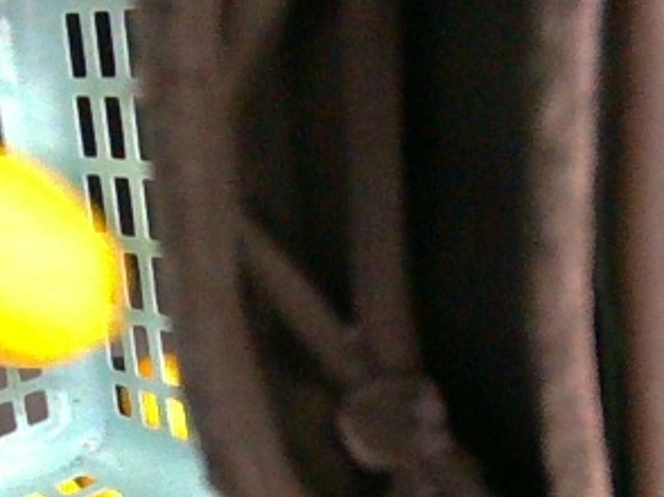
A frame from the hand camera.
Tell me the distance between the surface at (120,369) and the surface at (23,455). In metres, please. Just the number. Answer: 0.049
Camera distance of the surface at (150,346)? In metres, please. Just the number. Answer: 0.342
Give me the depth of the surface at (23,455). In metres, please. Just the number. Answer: 0.347
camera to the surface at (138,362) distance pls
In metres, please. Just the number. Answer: 0.349
